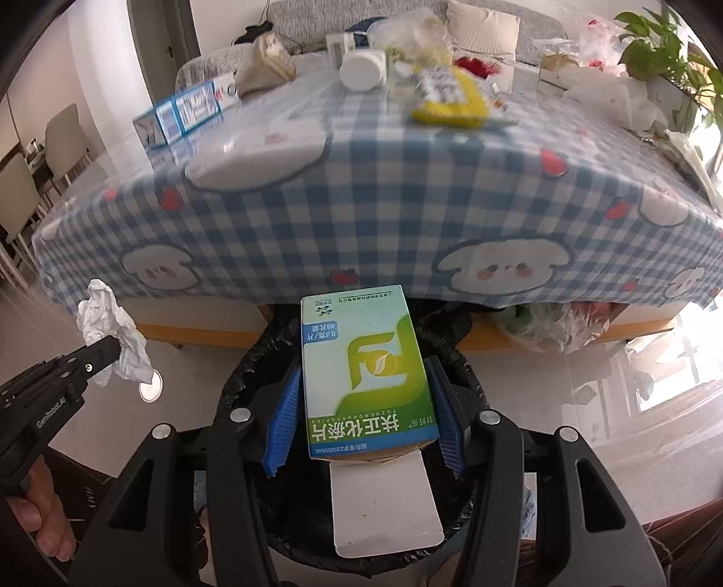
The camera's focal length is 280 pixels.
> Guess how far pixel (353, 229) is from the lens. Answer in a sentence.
As far as I can tell, pixel (353, 229) is 0.189 m from the camera.
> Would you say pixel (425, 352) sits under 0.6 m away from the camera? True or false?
True.
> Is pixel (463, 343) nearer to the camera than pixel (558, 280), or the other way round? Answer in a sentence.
When pixel (558, 280) and pixel (463, 343) are compared by distance to the camera, the closer is pixel (558, 280).
